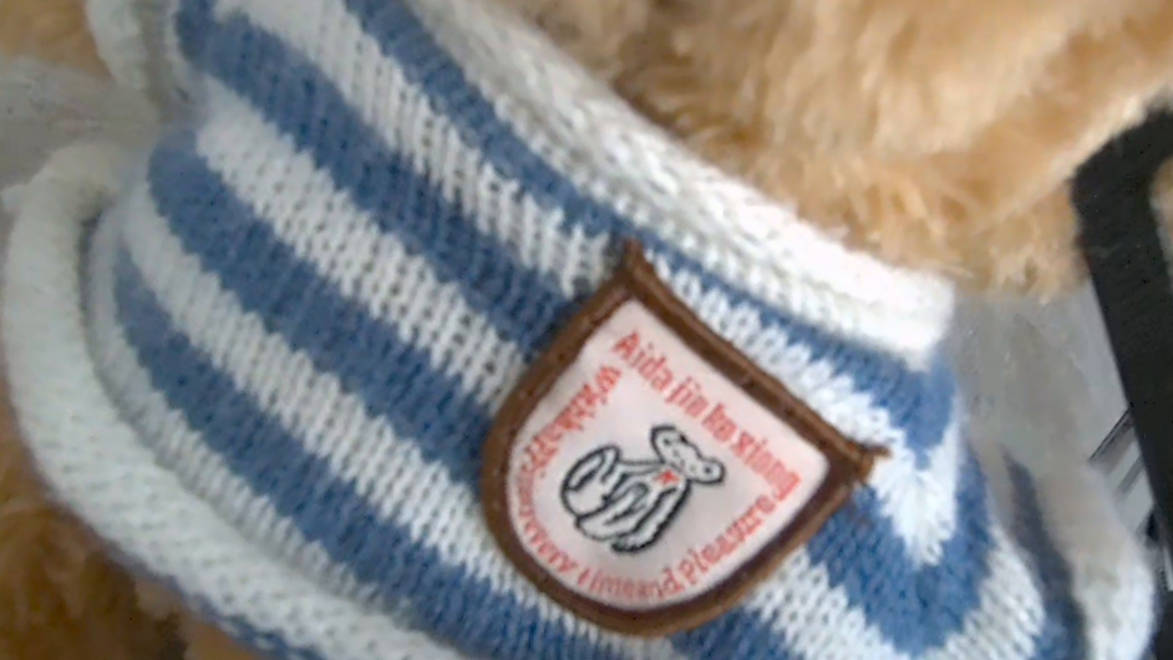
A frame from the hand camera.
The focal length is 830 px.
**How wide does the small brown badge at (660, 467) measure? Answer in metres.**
0.030

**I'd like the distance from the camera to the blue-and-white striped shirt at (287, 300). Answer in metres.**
0.082

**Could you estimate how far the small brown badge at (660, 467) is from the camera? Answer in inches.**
3.2

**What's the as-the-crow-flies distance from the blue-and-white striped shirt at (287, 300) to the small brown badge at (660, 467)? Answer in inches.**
1.6

